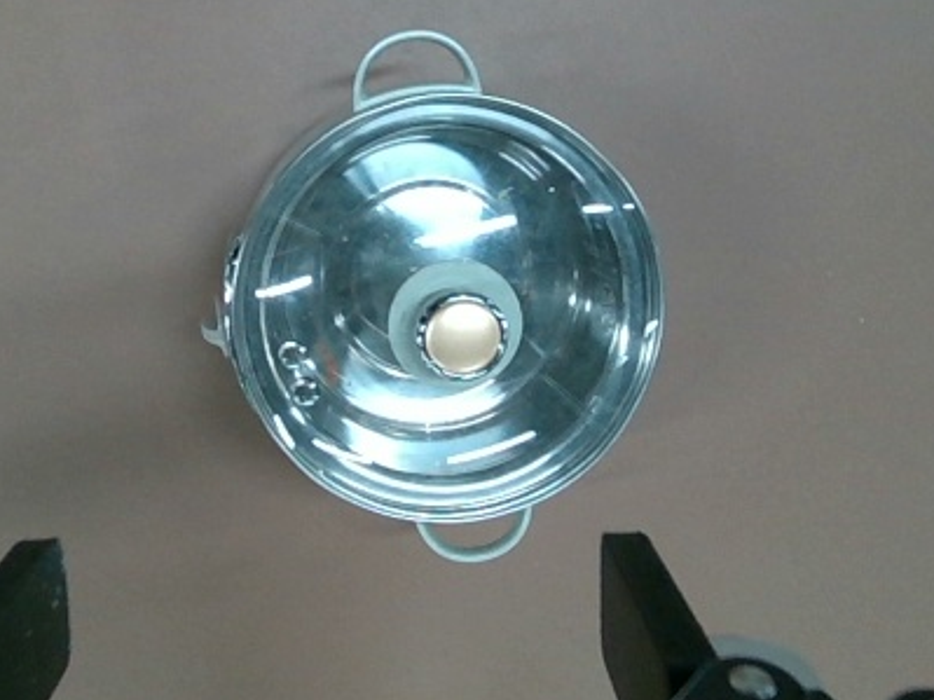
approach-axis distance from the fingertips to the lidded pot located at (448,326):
29 centimeters.
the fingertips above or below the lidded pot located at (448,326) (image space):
Below.
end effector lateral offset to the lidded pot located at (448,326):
4 centimeters right.
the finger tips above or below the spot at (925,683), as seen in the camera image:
Above.
